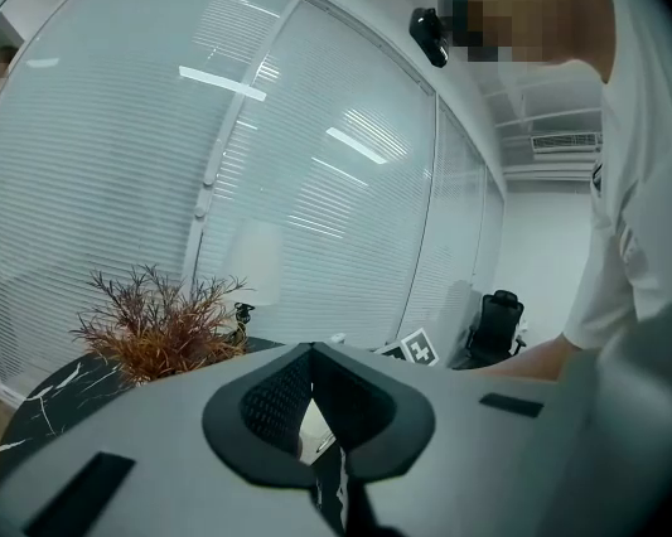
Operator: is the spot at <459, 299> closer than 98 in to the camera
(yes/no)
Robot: Yes.
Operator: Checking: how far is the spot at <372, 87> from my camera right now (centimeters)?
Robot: The spot at <372, 87> appears at a camera distance of 68.5 cm.
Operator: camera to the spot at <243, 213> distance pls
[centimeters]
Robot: From the lens, the spot at <243, 213> is about 52.6 cm away.
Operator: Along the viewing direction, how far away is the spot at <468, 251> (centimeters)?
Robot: Relative to the camera, the spot at <468, 251> sits at a depth of 150.9 cm.
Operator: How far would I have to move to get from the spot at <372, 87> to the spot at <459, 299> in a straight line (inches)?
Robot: The vector from the spot at <372, 87> to the spot at <459, 299> has a length of 66.9 in.
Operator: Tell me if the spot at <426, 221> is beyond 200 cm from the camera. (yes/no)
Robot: No.
